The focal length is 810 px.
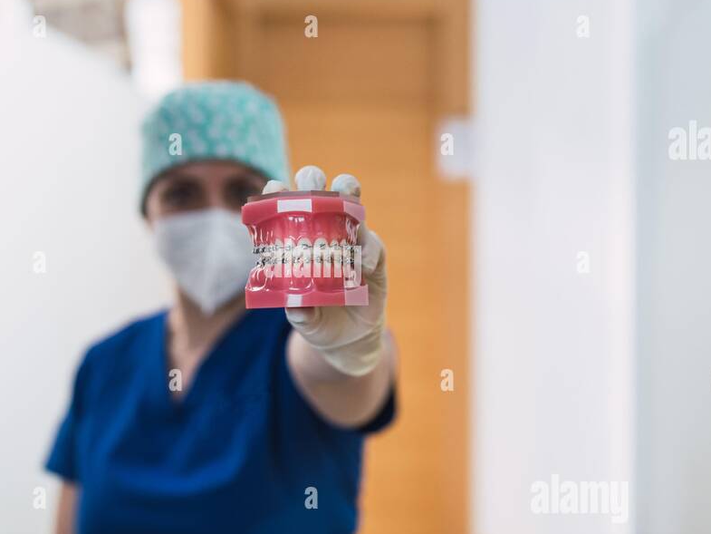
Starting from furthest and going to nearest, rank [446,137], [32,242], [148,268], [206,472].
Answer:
[446,137]
[148,268]
[32,242]
[206,472]

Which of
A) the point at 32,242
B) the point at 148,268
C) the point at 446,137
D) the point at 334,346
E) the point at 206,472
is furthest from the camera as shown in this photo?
the point at 446,137

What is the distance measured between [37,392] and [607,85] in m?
1.21

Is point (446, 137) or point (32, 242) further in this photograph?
point (446, 137)

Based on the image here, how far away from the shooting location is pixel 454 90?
2977mm

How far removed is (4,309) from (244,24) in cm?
177

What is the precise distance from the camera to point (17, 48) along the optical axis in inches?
61.0

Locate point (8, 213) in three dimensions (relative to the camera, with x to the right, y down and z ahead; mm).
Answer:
(-662, -102, 1519)

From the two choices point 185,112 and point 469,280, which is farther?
point 469,280

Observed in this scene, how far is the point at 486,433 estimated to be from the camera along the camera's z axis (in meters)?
2.98

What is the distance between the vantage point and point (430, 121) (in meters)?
3.09

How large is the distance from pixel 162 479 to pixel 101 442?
0.36 feet

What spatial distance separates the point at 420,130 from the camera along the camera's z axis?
10.1 ft

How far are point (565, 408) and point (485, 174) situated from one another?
177 centimetres

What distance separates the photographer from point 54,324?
1.68m

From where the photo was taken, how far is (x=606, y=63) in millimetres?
1299

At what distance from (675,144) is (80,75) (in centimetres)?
127

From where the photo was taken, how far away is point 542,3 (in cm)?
139

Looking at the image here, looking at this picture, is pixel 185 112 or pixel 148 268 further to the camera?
pixel 148 268

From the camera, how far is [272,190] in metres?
0.53

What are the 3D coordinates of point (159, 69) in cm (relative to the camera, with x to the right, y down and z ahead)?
(-56, -56, 232)

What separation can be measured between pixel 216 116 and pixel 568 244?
25.5 inches

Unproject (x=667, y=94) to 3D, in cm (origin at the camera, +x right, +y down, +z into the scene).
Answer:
(43, -24, 116)
